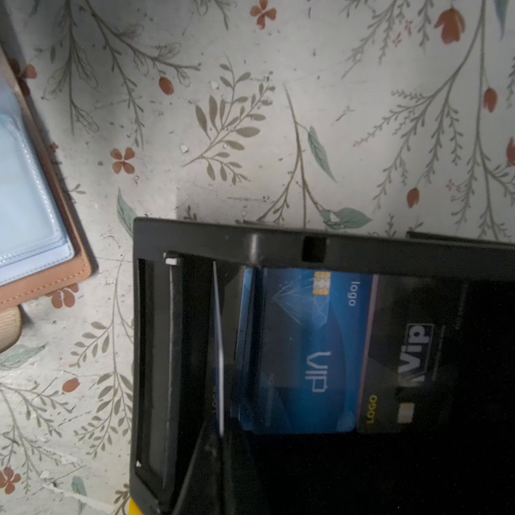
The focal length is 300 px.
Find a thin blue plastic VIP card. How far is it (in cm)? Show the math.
Location: (304, 321)
Opposite edges: (237, 347), (362, 358)
Size in the image = sqrt((362 - 237)**2 + (358 - 347)**2) = 125 px
Real size ~ 6.5 cm
Distance = focal length * real size / size in the image = 300 * 6.5 / 125 = 15.6 cm
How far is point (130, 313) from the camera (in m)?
0.16
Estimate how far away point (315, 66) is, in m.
0.15
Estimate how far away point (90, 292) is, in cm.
15.5
